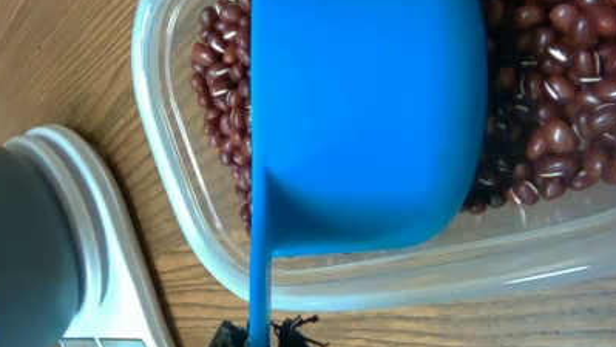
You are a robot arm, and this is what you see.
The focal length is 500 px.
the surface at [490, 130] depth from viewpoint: 13 centimetres.
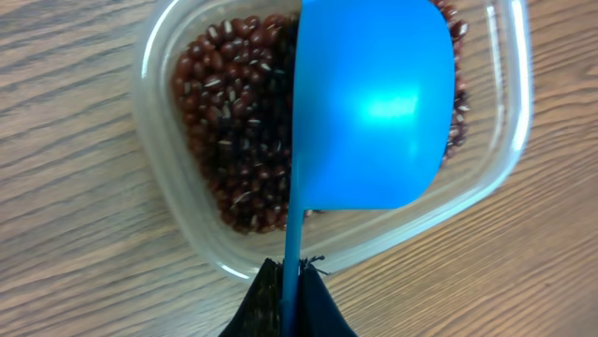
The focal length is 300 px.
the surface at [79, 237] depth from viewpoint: 16 centimetres.
